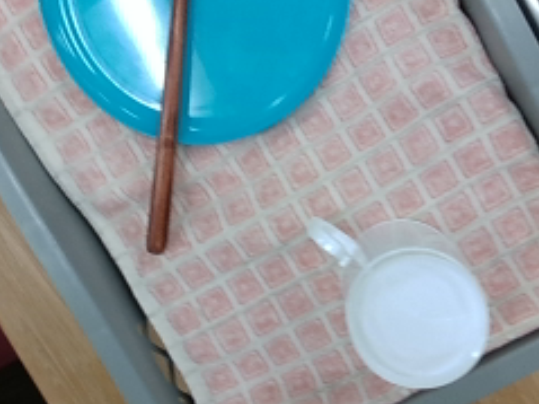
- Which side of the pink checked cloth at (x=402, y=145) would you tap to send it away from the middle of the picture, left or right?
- left
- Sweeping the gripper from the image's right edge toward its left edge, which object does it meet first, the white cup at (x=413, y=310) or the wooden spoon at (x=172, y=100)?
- the white cup
